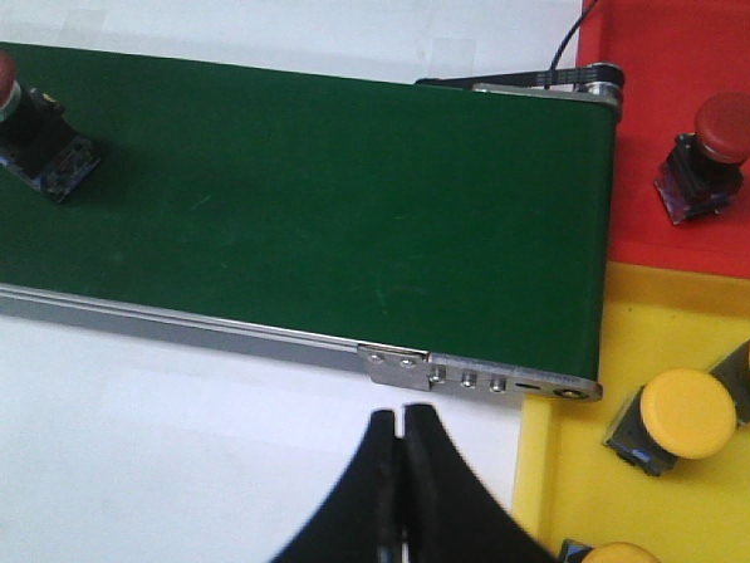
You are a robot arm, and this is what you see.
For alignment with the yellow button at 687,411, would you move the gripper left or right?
right

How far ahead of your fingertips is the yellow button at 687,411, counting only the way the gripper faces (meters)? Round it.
~0.13 meters

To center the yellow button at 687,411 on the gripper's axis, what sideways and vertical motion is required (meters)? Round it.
right: 0.12 meters, then down: 0.07 meters

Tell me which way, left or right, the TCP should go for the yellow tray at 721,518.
right

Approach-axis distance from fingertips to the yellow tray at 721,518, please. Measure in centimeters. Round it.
~16 centimeters

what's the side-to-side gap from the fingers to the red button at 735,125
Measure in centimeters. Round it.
right: 16 centimeters

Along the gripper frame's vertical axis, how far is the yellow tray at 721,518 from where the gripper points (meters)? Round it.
down: 0.15 meters

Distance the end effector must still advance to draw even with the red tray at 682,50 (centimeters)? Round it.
~35 centimeters

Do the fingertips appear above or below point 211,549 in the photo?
above

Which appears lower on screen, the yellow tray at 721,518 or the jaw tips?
the yellow tray at 721,518

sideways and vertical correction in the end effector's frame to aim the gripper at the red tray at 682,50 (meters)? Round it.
right: 0.18 meters, then up: 0.07 meters

